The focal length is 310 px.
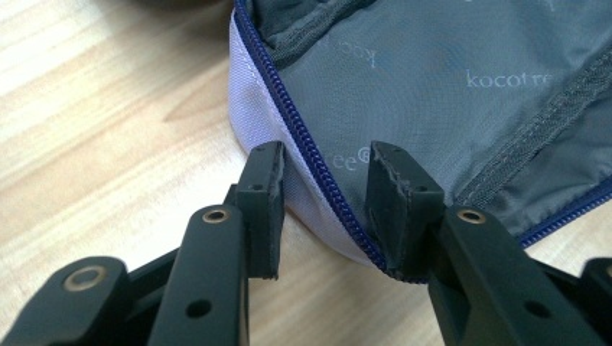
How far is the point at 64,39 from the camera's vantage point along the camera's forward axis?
0.419ft

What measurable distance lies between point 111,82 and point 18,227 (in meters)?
0.061

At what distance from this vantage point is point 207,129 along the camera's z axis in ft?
0.401

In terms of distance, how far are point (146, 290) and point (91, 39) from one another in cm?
11.7

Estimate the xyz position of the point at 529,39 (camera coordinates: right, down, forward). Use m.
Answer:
(0.096, -0.057, 0.133)

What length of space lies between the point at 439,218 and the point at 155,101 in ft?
0.365

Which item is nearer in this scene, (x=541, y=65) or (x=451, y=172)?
(x=451, y=172)

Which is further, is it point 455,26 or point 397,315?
point 455,26

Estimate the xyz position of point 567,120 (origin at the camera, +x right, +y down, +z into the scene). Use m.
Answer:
(0.098, -0.020, 0.116)

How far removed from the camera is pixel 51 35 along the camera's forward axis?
5.03 inches

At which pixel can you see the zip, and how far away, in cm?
(289, 123), 8.0 cm

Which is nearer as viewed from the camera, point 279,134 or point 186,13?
point 279,134

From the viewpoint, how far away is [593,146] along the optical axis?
0.356 ft

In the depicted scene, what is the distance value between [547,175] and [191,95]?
0.443ft

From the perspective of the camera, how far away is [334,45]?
119 mm

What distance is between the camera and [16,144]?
11.4 cm

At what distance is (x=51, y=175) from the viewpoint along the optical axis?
4.42 inches

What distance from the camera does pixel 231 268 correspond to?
0.056 metres
